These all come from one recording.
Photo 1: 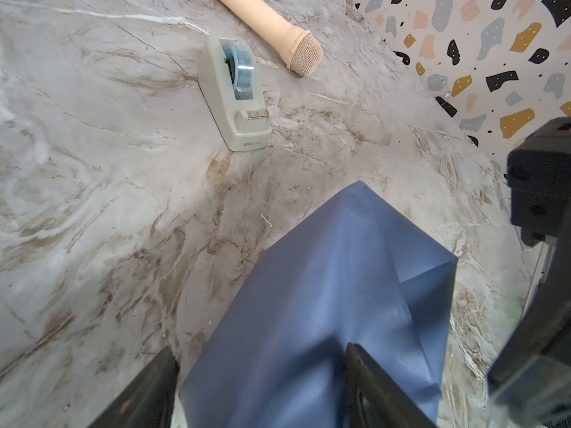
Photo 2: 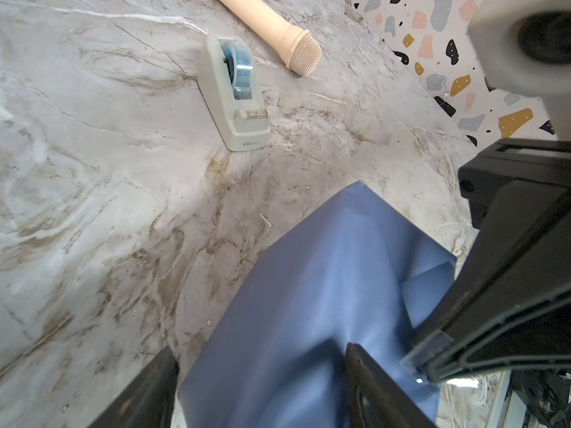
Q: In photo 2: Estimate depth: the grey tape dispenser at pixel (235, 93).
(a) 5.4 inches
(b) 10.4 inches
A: (b) 10.4 inches
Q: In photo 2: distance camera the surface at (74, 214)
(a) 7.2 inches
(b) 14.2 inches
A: (a) 7.2 inches
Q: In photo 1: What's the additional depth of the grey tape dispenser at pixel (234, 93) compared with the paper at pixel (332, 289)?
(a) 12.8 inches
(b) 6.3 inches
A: (b) 6.3 inches
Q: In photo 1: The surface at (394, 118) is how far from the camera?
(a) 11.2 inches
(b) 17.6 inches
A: (b) 17.6 inches
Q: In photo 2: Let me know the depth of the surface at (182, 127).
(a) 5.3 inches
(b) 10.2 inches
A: (b) 10.2 inches
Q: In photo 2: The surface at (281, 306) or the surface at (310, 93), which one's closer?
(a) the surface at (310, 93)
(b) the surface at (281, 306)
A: (b) the surface at (281, 306)
